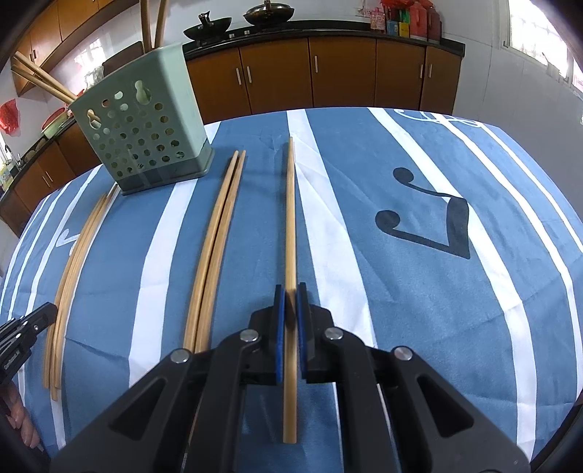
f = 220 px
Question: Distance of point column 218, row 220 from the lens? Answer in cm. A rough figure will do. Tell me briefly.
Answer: Maybe 17 cm.

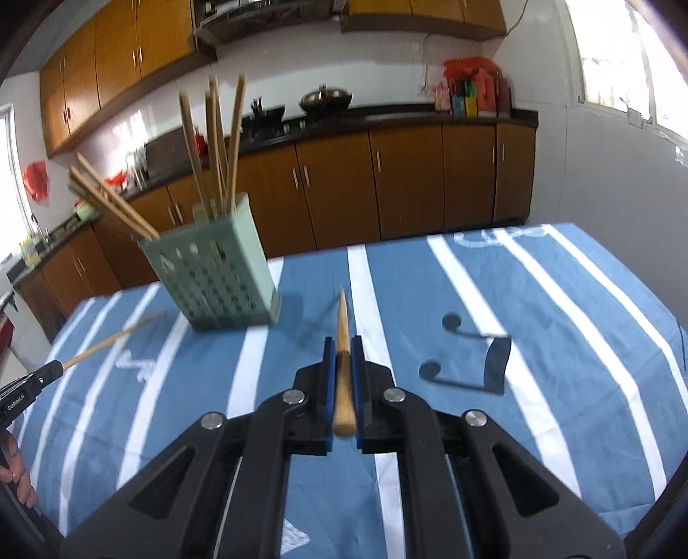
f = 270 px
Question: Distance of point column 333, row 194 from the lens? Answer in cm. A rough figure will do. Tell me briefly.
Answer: Maybe 136 cm.

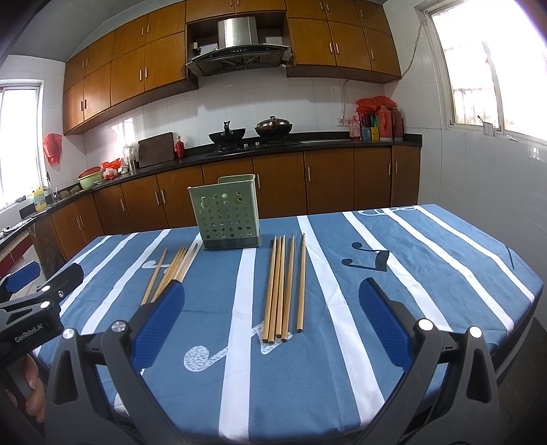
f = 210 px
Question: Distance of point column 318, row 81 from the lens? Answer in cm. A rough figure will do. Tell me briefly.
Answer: Maybe 175 cm.

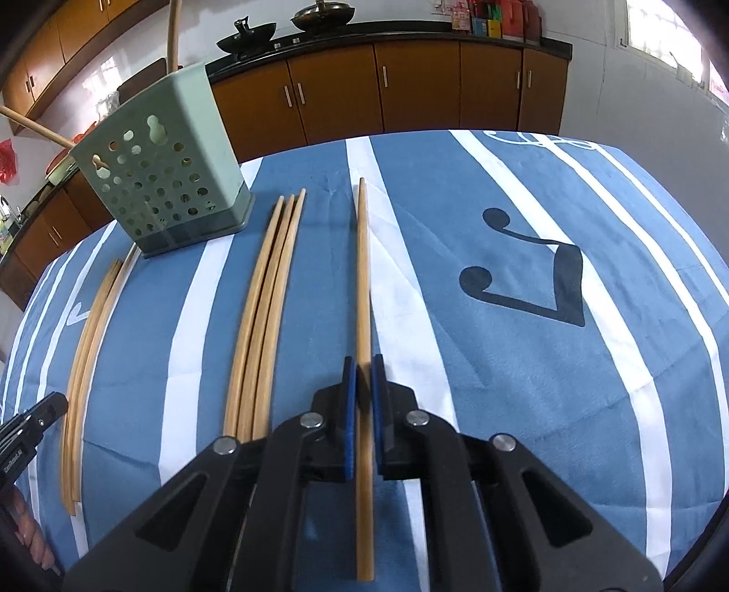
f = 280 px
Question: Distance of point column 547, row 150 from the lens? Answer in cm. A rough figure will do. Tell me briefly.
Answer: Maybe 27 cm.

